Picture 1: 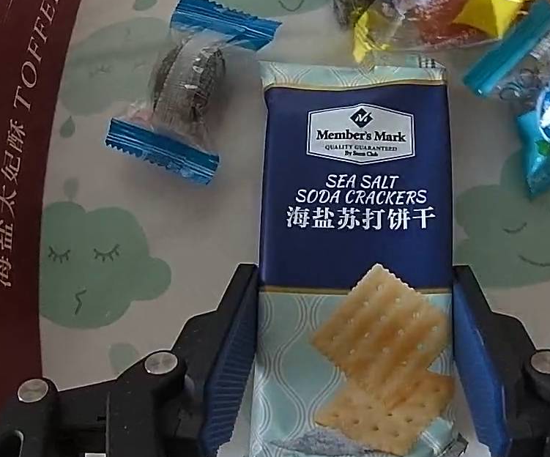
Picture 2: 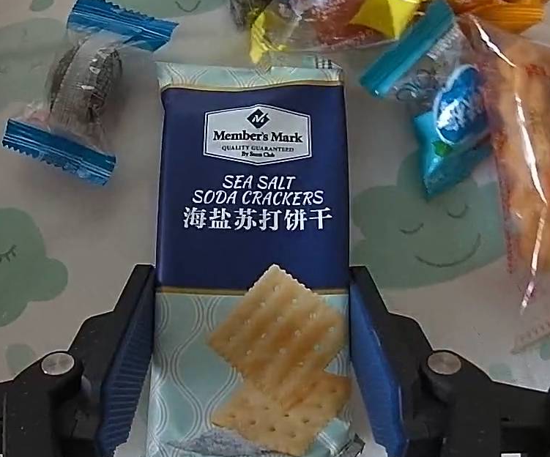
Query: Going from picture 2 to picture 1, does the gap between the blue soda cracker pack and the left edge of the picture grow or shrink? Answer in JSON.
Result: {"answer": "grow"}
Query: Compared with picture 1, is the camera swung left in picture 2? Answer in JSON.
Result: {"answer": "no"}
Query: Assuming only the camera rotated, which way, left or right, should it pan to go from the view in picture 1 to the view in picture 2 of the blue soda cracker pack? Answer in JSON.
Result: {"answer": "right"}
